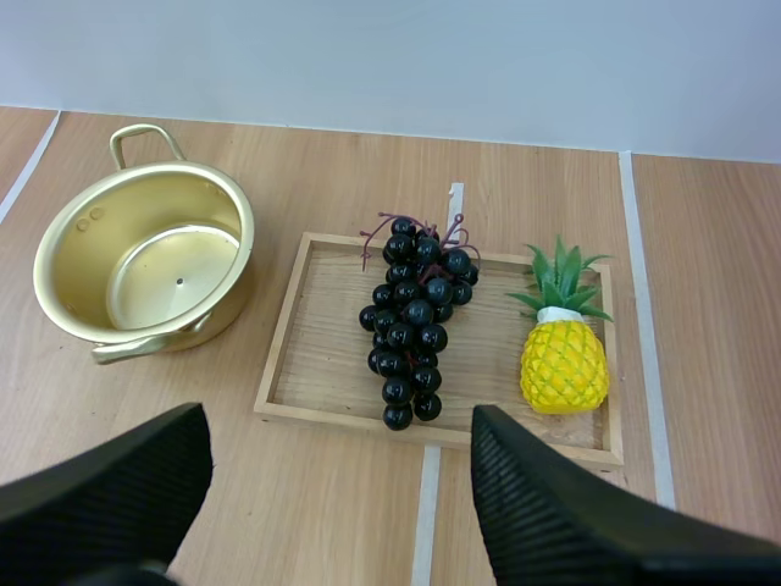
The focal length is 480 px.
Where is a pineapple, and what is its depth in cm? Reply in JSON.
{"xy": [565, 379], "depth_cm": 30.4}
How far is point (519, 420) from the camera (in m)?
0.348
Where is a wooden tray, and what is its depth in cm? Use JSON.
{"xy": [319, 381], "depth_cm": 36.7}
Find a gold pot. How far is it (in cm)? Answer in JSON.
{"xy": [142, 269], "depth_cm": 41.9}
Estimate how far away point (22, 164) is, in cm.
49.5
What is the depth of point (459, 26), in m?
0.380
